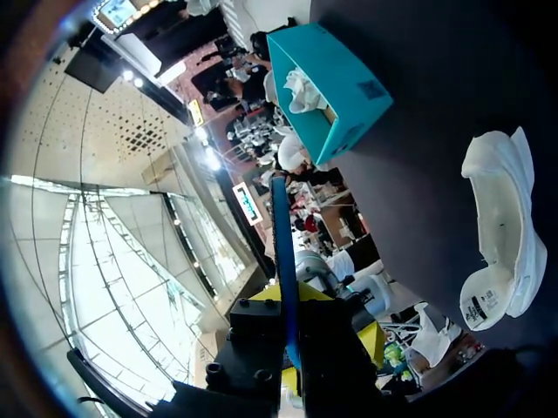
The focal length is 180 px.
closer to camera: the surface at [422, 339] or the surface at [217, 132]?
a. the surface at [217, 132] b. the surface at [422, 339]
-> b. the surface at [422, 339]
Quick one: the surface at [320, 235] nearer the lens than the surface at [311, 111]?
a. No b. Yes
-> a. No
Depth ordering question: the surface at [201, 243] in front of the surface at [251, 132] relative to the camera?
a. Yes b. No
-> b. No
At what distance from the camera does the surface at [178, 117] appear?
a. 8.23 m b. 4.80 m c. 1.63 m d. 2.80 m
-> b. 4.80 m
